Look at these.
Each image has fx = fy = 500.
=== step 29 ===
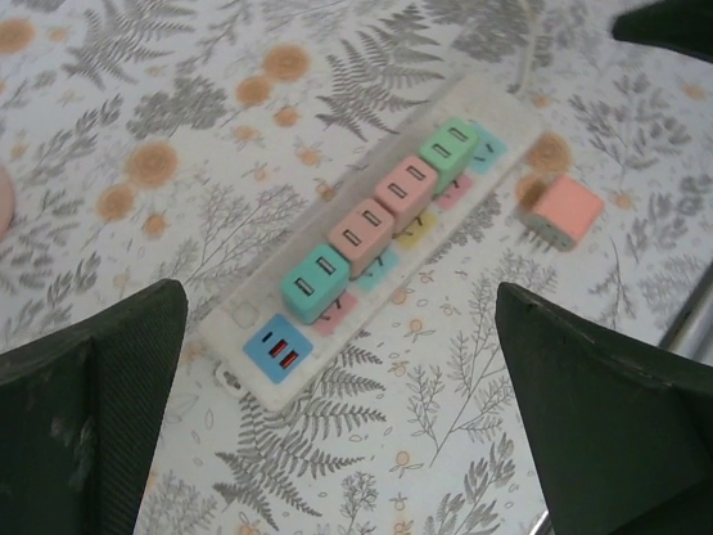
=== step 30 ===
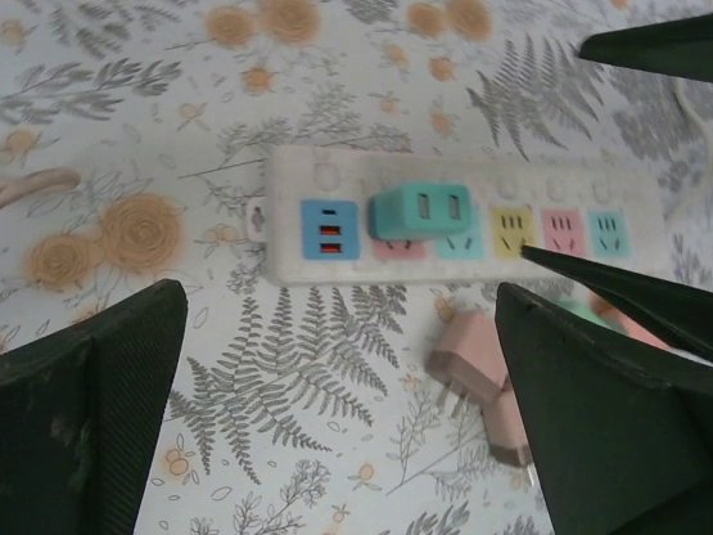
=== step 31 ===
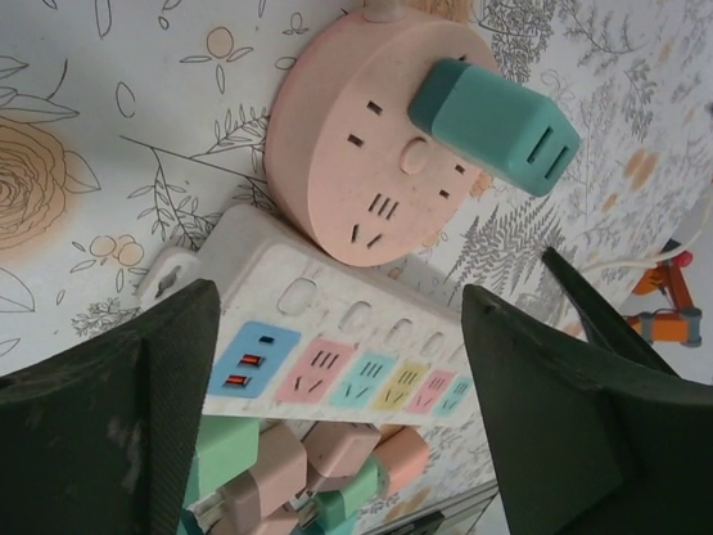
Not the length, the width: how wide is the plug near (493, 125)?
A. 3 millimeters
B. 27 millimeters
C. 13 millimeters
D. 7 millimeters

B

